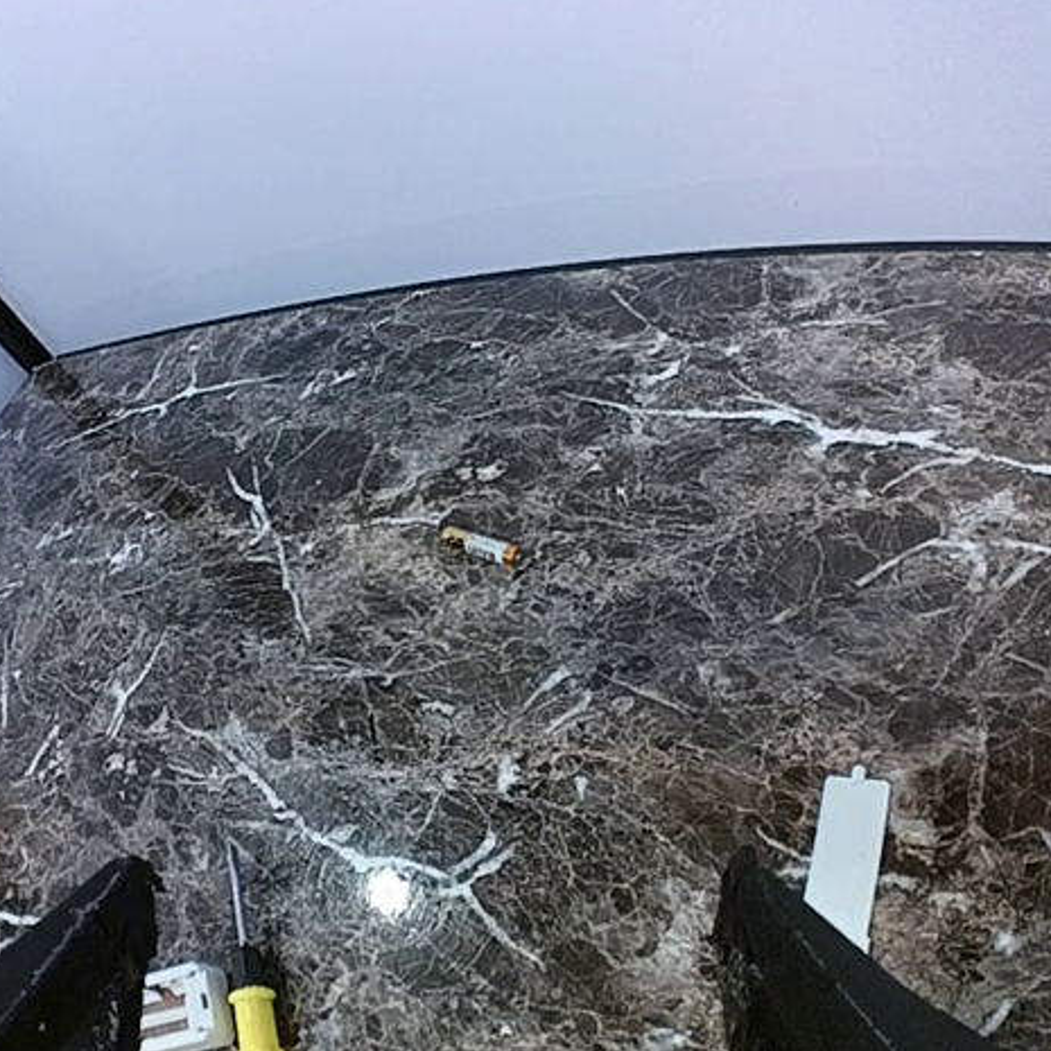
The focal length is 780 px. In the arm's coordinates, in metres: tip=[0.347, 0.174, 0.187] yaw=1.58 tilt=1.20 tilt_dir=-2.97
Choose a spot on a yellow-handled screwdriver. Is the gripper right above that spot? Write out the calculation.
Yellow-handled screwdriver: pixel (252, 993)
Spot straight below the gripper: (649, 1001)
Gap right in the image: about -0.149 m
Gap up in the image: about 0.008 m
Image right, in the arm's axes = (cos(yaw), sin(yaw)) = (cos(1.58), sin(1.58)) = (-0.009, 1.000)
Image up, in the arm's axes = (-sin(yaw), cos(yaw)) = (-1.000, -0.009)
Move = gap right * image right + gap up * image up = -0.149 * (-0.009, 1.000) + 0.008 * (-1.000, -0.009) = (-0.007, -0.149) m
New position = tip + move = (0.347, 0.174) + (-0.007, -0.149) = (0.340, 0.025) m
Distance to move = sqrt((-0.007)^2 + (-0.149)^2) = 0.149 m
Lined up (within 0.02 m)? 0.149 >= 0.02, so no
